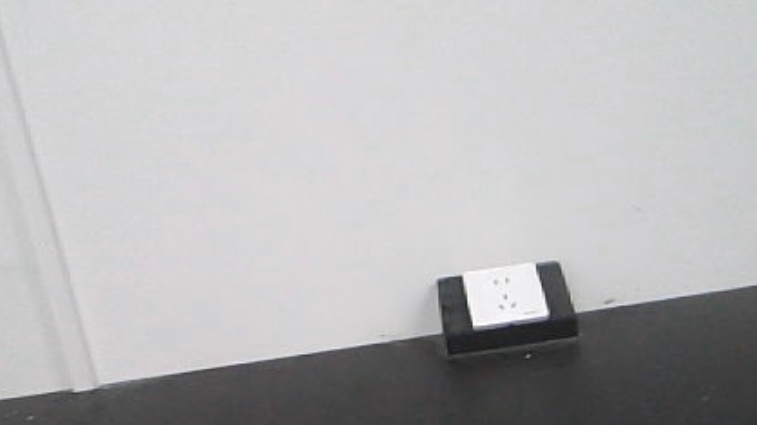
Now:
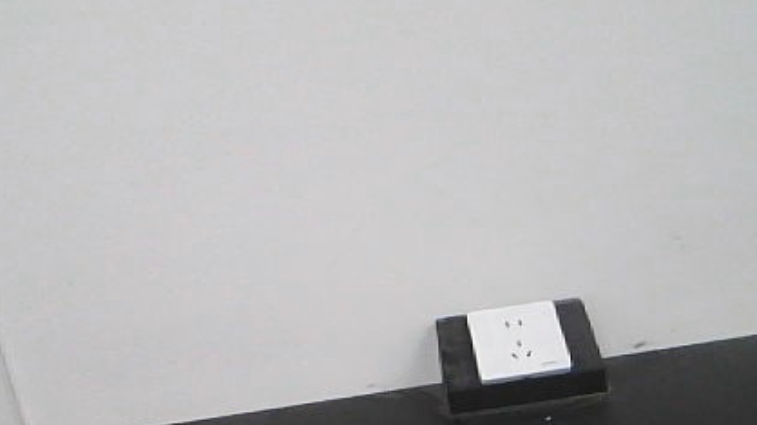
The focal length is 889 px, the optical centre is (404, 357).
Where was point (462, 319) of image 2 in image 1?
[459, 279]
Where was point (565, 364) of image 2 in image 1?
[544, 313]
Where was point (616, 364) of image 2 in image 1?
[587, 316]
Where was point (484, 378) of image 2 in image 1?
[476, 325]
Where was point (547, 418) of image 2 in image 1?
[528, 356]
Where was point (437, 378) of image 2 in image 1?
[438, 329]
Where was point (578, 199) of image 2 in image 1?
[556, 178]
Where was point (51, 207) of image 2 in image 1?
[119, 183]
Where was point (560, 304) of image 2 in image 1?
[541, 266]
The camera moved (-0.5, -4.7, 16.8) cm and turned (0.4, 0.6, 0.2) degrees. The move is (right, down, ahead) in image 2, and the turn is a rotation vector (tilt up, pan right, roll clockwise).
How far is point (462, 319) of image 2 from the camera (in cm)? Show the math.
In image 1: (459, 279)
Lens distortion: small
Without the rotation = (459, 279) rotated by (-0.4, -0.6, -0.2) degrees = (449, 285)
Parallax in y = 285 - 319 = -34 px
Pixels from centre = 285 - 357 = -72 px
Depth = (focal length × move down - pixels from centre × move ahead) / parallax = (889 × (-4.7) - (-72) × 16.8) / (-34) = (-4178.3 - (-1209.6)) / (-34) = -2968.7 / (-34) = 87.3 cm
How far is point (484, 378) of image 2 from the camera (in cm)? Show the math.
In image 1: (476, 325)
Lens distortion: small
Without the rotation = (476, 325) rotated by (-0.4, -0.6, -0.2) degrees = (467, 331)
Parallax in y = 331 - 378 = -47 px
Pixels from centre = 331 - 357 = -26 px
Depth = (focal length × move down - pixels from centre × move ahead) / parallax = (889 × (-4.7) - (-26) × 16.8) / (-47) = (-4178.3 - (-436.8)) / (-47) = -3741.5 / (-47) = 79.6 cm
